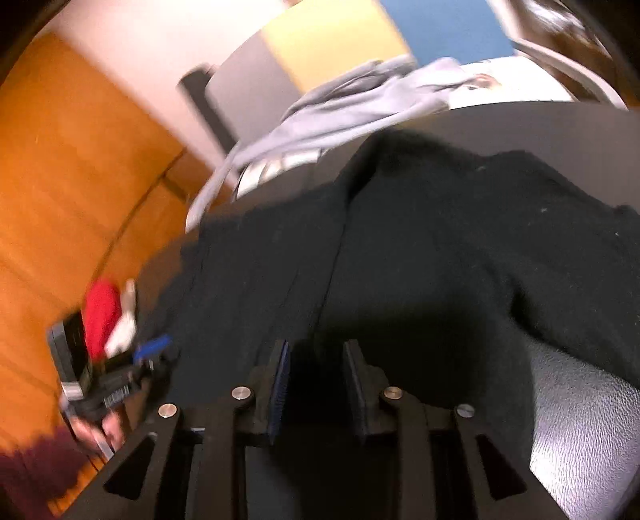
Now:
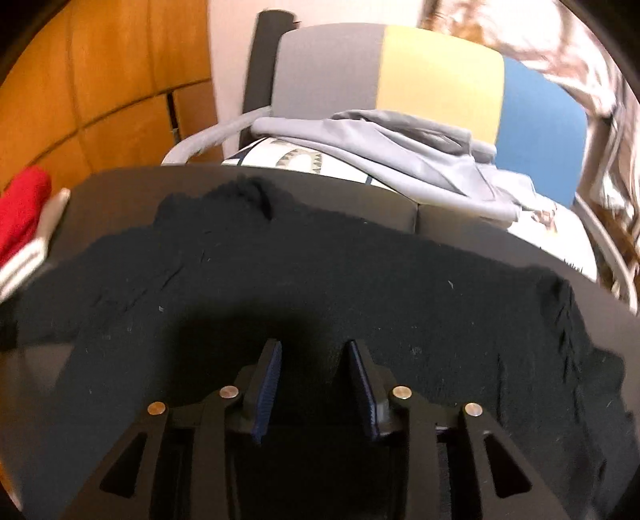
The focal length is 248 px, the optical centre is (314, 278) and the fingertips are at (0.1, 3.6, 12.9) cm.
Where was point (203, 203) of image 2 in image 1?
[200, 241]
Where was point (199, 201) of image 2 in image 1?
[194, 239]
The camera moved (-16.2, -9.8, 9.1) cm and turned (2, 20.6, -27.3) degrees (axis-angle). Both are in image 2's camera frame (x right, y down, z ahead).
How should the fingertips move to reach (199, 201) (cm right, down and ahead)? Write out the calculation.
Same point in image 1: (194, 239)
Lens distortion: large, but it has little effect on this depth
With the camera's turn undone = (194, 239) rotated by (-2, -20.6, 27.3) degrees = (103, 150)
Disparity in x = 103 − 199 = -96 px
Pixels from centre = 103 − 314 = -211 px
Depth = (focal length × move right − pixels from centre × move ahead) / disparity = (248 × (-16.2) − (-211) × 9.1) / (-96) = (-4017.6 − (-1920.1)) / (-96) = -2097.5 / (-96) = 21.8 cm
Right of the camera ≈ -11.4 cm
Down from the camera ≈ -7.7 cm
Offset = (right, down, depth) − fingertips = (-11.4, -7.7, 21.8) − (0.1, 3.6, 12.9) = (-11.5, -11.3, 8.9) cm
Would the fingertips close on that exact spot? no
